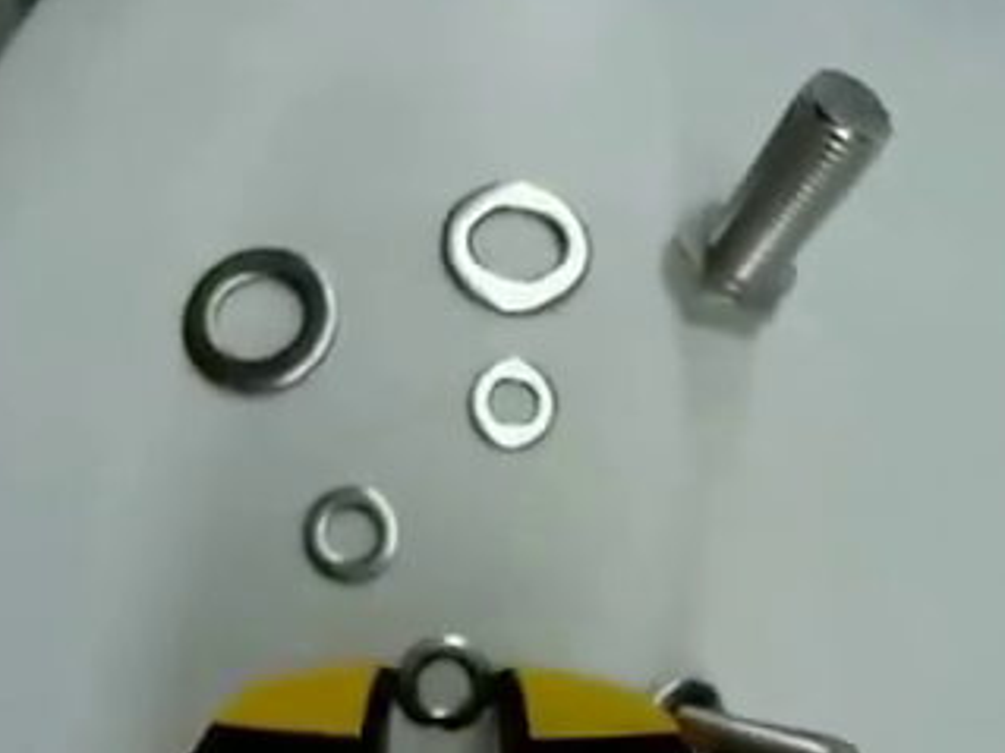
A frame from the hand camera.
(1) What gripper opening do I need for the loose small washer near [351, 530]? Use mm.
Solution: 19 millimeters
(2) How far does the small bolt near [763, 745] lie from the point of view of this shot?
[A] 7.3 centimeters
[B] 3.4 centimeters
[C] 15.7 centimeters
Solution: [A] 7.3 centimeters
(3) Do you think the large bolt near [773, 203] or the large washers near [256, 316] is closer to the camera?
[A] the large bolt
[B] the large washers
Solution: [A] the large bolt
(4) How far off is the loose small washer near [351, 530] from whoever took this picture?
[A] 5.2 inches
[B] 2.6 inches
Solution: [A] 5.2 inches
